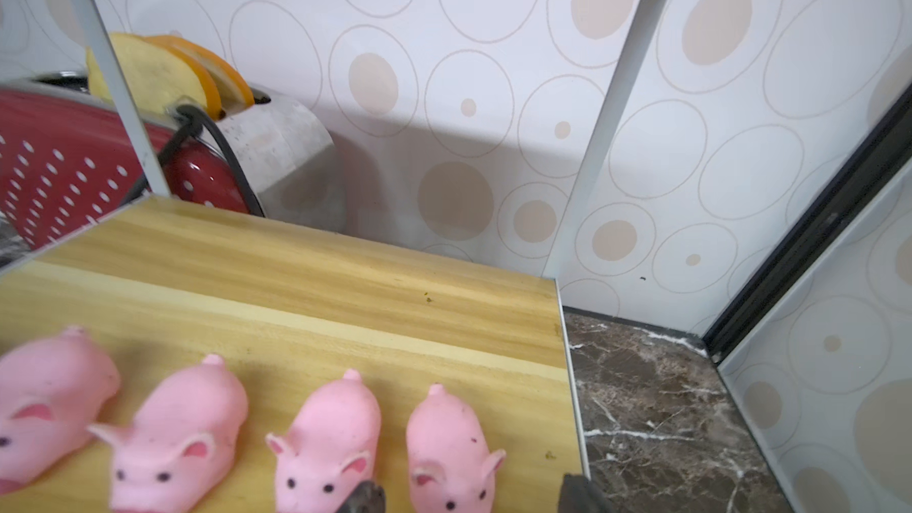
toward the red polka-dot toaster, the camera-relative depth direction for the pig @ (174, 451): farther
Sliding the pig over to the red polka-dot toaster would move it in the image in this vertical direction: up.
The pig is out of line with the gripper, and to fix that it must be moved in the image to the right.
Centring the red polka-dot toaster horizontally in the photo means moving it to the right.
